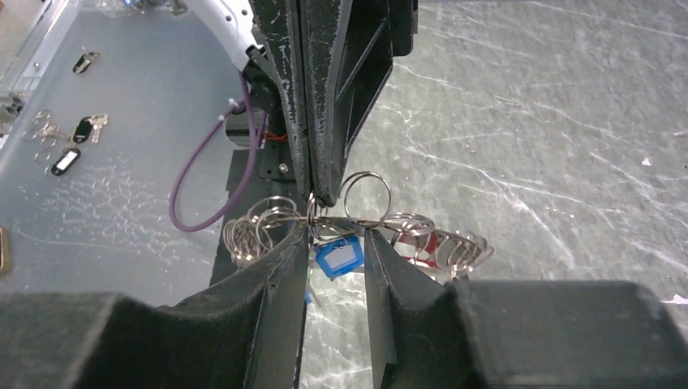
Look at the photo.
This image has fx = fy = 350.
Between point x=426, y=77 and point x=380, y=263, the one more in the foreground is point x=380, y=263.
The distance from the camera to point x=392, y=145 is 19.6 in.
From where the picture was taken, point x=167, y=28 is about 24.9 in away.
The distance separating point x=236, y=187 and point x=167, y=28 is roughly 14.7 in.
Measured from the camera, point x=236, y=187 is 18.9 in away.
